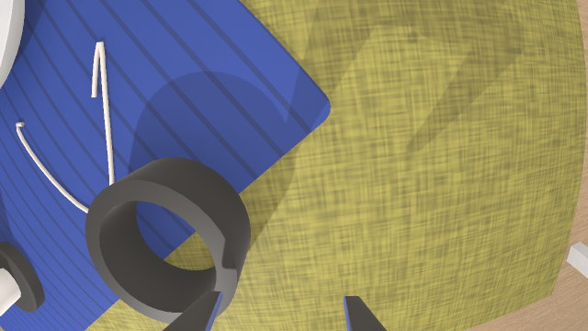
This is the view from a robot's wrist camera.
The distance from the gripper fingertips to the roll of tape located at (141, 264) is what? Tell me briefly.
It measures 11.2 centimeters.
Robot hand: nearer to pixel (213, 42) or to pixel (151, 294)? Tell me briefly.
Closest is pixel (151, 294).
does the gripper need to shift left to line up with pixel (157, 240)
Yes or no?
Yes
